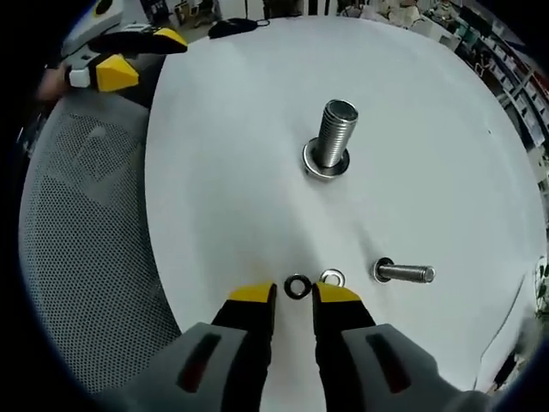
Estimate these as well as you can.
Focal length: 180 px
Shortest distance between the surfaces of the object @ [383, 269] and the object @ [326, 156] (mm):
70
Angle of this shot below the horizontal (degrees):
74
